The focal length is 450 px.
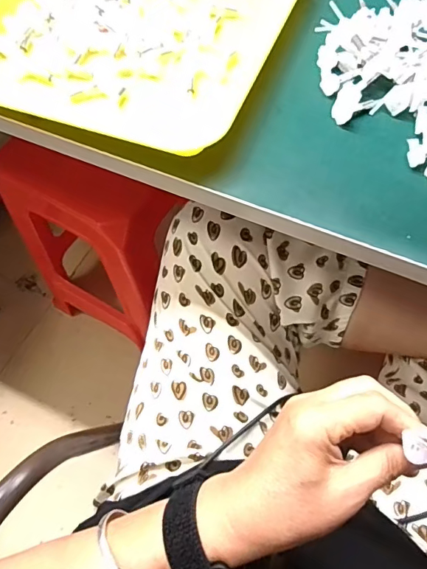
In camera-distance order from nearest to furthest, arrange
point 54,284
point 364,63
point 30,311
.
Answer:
point 364,63, point 54,284, point 30,311

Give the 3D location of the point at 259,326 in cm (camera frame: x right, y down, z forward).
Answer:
(4.8, 4.3, 45.6)

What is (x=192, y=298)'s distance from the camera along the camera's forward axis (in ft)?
1.482

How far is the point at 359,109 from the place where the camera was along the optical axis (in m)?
0.358

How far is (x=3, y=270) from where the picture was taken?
3.915 feet

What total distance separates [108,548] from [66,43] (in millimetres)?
395

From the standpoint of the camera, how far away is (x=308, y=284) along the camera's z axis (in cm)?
45.1

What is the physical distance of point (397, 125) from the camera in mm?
355

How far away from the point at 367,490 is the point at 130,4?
446mm

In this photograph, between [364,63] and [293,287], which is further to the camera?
[293,287]

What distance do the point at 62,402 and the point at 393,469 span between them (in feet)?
2.935

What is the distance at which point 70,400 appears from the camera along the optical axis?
3.352 feet

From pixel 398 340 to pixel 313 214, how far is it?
22.6 cm

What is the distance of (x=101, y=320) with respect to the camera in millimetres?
1082

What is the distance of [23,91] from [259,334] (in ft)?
1.003

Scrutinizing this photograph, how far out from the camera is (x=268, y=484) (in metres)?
0.250

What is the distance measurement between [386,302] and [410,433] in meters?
0.228

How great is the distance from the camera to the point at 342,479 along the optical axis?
249mm

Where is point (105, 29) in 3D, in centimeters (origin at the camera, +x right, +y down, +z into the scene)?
(-9.5, -22.8, 41.0)

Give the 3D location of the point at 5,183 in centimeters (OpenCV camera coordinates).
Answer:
(-33.5, -16.4, 75.4)

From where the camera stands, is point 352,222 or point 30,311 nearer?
point 352,222

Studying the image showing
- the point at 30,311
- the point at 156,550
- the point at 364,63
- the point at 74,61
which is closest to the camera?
the point at 156,550

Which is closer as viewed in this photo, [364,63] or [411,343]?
[364,63]
